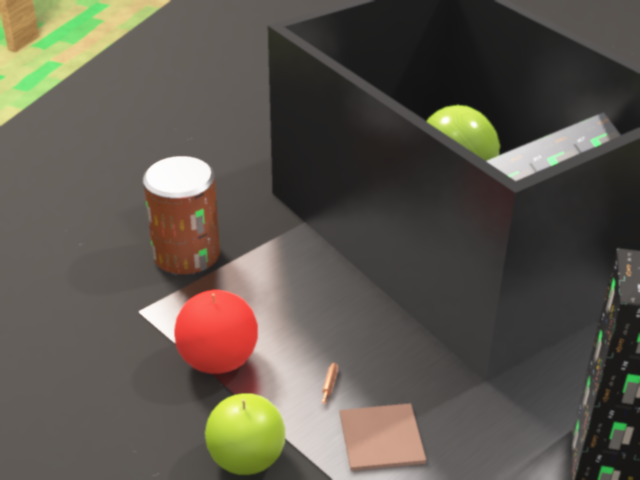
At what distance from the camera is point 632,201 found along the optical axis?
3.003 ft

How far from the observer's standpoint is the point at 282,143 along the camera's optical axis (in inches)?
43.61

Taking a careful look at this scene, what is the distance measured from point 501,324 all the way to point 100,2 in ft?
9.263

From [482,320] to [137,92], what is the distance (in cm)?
69.0

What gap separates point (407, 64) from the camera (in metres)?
1.178

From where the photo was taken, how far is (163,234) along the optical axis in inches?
40.20

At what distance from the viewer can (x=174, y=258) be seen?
1.036 m

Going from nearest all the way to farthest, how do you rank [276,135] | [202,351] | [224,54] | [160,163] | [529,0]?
[202,351], [160,163], [276,135], [224,54], [529,0]

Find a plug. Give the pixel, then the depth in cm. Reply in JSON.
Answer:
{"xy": [329, 381], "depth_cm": 91.5}

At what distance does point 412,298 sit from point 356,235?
0.325ft

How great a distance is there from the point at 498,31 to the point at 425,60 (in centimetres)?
11.4

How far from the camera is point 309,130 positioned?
1045 mm

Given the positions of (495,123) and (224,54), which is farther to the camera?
(224,54)

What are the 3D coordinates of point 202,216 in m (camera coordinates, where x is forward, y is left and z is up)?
(1.014, 0.123, 0.025)

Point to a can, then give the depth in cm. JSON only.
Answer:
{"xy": [182, 215], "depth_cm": 100.1}

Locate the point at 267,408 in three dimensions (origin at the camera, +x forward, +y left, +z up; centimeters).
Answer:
(82.4, 4.5, -14.3)

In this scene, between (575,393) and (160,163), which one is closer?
(575,393)

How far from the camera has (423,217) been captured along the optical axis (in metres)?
0.920

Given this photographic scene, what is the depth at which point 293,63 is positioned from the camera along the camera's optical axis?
102.4cm
